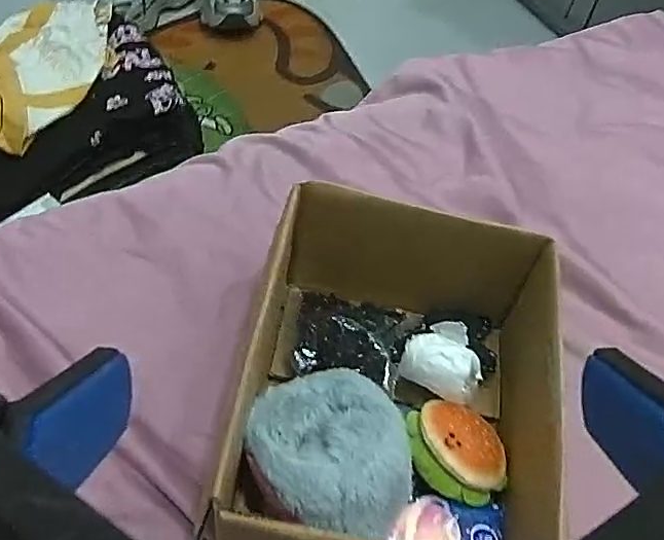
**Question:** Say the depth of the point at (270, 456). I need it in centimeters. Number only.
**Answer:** 33.7

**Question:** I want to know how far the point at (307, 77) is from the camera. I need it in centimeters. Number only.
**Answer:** 125.0

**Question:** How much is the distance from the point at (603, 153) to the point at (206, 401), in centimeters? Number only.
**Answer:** 36.7

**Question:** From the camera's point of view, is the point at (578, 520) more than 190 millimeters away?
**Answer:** yes

